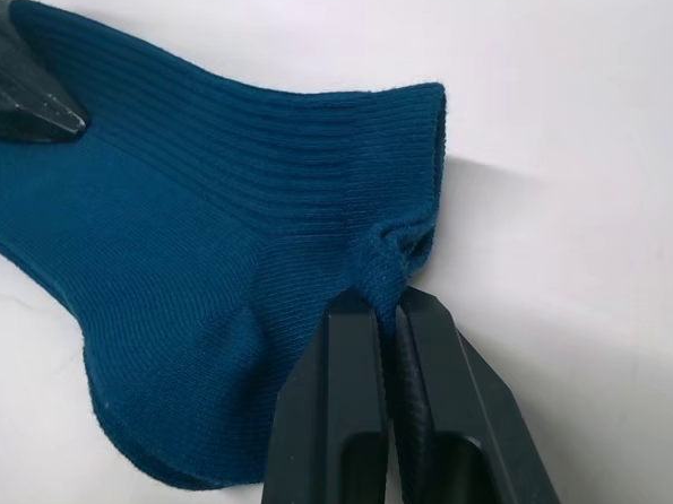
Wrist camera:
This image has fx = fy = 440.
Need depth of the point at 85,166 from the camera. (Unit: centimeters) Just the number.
15

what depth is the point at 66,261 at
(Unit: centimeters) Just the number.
12

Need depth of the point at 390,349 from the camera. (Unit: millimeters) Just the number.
78

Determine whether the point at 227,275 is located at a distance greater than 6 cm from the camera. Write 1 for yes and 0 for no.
1

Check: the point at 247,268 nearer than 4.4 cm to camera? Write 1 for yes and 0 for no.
0

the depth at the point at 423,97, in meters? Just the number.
0.10

